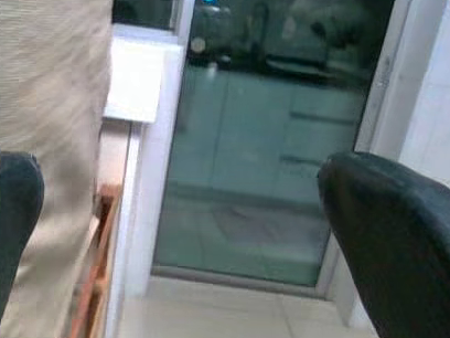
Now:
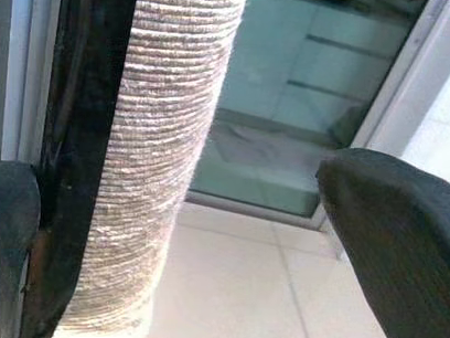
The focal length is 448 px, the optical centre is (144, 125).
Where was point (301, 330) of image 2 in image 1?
out of view
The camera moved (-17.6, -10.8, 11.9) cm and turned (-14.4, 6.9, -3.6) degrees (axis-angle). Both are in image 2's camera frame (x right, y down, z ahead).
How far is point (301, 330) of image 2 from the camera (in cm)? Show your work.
Same point in image 1: out of view, so can't triangulate
Estimated depth ≈ 102.6 cm
